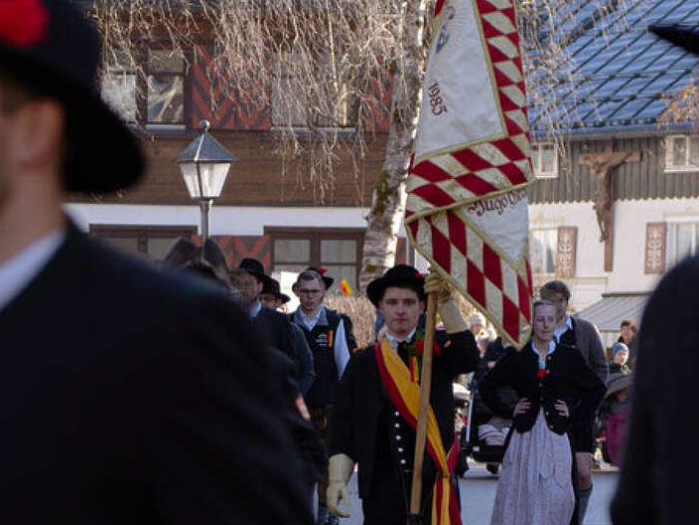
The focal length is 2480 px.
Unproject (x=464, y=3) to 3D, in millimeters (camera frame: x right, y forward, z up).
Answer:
(544, 11799, 1225)

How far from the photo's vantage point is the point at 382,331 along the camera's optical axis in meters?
11.6

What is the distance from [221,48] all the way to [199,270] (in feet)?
62.9

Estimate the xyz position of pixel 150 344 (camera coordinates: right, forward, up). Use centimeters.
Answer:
(-22, 268, -9)

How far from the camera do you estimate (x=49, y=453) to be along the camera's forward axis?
2.65m

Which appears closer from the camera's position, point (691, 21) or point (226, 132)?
point (226, 132)

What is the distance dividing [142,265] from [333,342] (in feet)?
62.3

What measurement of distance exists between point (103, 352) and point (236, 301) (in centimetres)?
26

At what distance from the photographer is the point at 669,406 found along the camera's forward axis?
3.42 meters

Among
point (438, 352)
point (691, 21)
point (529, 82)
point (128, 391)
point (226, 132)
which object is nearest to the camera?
point (128, 391)

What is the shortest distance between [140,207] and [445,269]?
35.2 metres

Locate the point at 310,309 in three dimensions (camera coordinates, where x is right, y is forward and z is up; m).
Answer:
(-0.34, 21.77, -0.41)

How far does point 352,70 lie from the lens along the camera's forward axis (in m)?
29.0

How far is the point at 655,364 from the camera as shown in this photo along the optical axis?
11.4 ft

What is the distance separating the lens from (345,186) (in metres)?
46.0

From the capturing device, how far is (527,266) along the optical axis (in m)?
11.4

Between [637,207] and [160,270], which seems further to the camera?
[637,207]

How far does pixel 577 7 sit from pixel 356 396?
25.8m

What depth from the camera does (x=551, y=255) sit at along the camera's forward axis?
6060 cm

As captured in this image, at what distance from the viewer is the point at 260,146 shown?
154ft

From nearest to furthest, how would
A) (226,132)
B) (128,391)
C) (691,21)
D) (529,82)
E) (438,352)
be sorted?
(128,391) < (438,352) < (529,82) < (226,132) < (691,21)

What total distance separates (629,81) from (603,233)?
365 cm

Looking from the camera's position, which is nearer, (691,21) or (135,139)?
(135,139)
